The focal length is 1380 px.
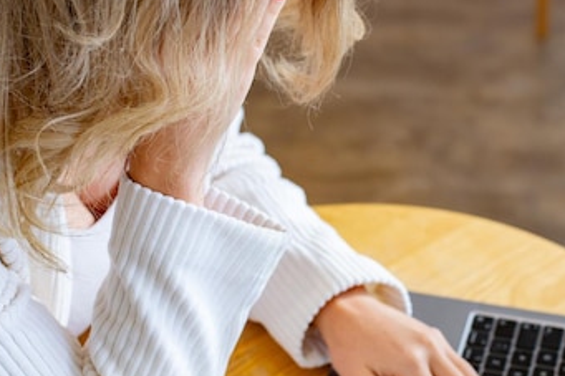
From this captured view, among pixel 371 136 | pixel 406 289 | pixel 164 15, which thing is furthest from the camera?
pixel 371 136

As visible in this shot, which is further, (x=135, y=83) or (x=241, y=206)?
(x=241, y=206)

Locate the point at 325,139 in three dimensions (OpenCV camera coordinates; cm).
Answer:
(8, -9, 255)

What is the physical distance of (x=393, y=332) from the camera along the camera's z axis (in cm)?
111

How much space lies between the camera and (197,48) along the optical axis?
884 millimetres

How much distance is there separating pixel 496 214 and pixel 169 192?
1428mm

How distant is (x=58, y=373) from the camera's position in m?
0.96

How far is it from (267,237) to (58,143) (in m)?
0.19

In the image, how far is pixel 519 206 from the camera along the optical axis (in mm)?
2360

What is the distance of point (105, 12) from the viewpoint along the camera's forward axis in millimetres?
843

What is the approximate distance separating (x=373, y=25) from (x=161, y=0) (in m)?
2.07

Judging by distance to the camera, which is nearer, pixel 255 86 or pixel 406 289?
pixel 406 289

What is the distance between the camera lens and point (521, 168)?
8.03 ft

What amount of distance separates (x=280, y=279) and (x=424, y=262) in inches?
6.2

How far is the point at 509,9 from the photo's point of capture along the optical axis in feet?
9.51

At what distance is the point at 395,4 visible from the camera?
293 cm

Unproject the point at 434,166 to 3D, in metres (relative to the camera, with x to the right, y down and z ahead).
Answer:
(0.27, -0.04, 2.46)

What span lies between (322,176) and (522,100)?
1.46 feet

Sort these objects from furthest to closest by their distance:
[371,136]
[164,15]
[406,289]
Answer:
[371,136], [406,289], [164,15]

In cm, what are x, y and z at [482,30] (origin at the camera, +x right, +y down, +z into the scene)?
(41, -33, 283)

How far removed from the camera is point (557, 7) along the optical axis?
2.89 metres

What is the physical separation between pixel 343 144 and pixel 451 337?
140cm

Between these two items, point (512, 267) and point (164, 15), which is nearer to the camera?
point (164, 15)
